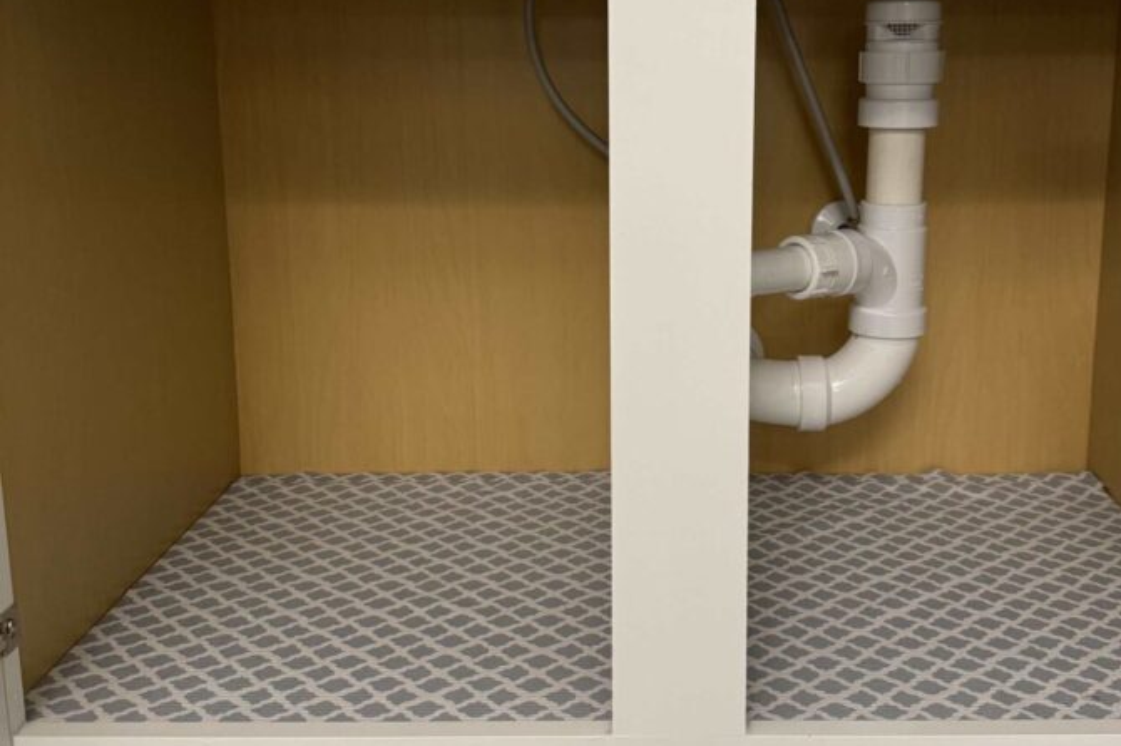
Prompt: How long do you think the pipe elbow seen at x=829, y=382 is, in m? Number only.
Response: 0.13

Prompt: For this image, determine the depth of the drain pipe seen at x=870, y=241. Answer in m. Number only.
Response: 1.33

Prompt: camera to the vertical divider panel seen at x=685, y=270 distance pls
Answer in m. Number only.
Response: 1.03

